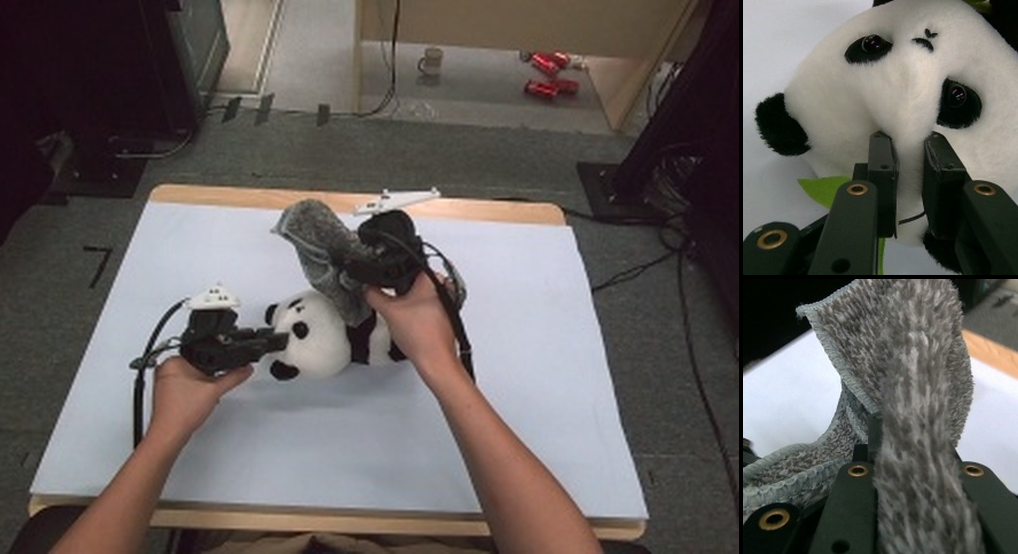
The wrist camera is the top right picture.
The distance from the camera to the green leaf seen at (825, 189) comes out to 14.8 centimetres.
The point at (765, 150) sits 16.8 centimetres from the camera.
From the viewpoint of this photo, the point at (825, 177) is 14.5 centimetres away.
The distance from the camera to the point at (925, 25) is 12.2 centimetres.
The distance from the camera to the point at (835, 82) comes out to 12.9 centimetres.
